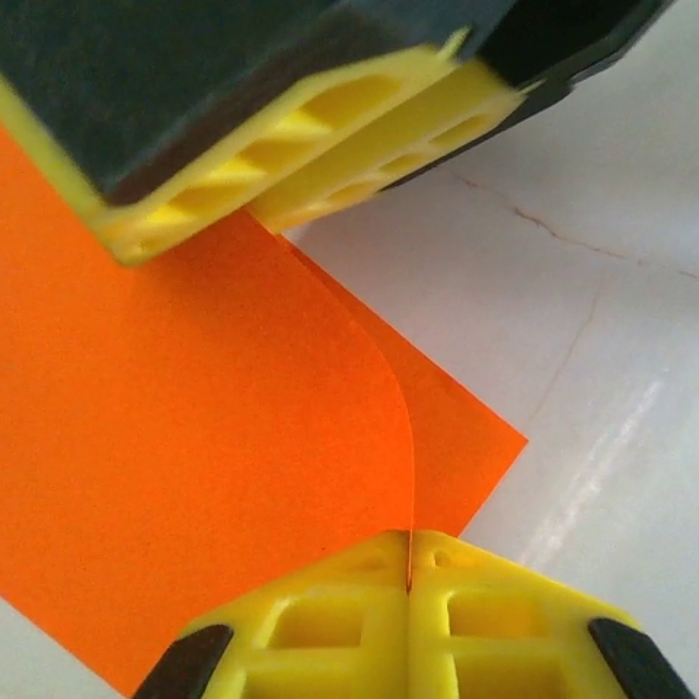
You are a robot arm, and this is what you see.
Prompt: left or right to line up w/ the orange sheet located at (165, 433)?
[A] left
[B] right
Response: A

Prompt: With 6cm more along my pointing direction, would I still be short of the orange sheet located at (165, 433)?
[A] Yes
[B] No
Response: B

